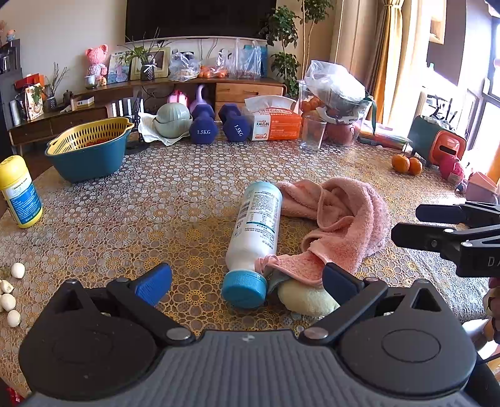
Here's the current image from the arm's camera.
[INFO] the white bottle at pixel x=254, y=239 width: 4.5 cm.
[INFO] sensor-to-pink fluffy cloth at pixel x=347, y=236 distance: 21.0 cm.
